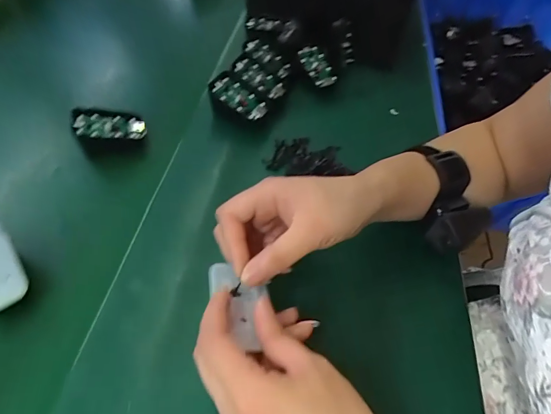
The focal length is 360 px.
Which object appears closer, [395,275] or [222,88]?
[395,275]

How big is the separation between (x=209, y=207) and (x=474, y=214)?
25.7 centimetres

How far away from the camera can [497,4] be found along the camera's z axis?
0.777m

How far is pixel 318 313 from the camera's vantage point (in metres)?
0.302

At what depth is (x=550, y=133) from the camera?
0.310 metres

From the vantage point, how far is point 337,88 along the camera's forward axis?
469 millimetres

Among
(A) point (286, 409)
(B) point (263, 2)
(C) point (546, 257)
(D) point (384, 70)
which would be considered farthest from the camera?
(B) point (263, 2)

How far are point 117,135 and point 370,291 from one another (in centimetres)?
29.0

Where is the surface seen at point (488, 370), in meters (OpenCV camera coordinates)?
(0.171, 0.131, 0.290)

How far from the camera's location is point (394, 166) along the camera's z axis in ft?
0.964

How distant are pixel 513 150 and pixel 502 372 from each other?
18.8 cm

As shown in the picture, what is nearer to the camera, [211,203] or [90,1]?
[211,203]

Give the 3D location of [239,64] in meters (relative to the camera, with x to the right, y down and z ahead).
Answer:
(-0.043, -0.169, 0.428)

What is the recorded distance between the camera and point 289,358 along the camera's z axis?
0.684 feet

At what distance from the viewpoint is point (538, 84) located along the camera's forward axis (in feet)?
0.981

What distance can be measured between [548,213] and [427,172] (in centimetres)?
9.7

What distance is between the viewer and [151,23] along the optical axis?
1044 millimetres

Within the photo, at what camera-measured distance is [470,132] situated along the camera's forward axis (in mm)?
341

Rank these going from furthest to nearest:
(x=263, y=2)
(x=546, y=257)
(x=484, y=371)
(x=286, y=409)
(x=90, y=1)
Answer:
1. (x=90, y=1)
2. (x=263, y=2)
3. (x=484, y=371)
4. (x=546, y=257)
5. (x=286, y=409)

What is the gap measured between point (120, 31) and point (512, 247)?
4.086 feet

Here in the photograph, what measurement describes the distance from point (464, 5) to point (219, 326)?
3.131 feet

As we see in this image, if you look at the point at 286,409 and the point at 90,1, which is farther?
the point at 90,1

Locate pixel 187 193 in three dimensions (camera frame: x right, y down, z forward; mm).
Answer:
(-94, -14, 388)
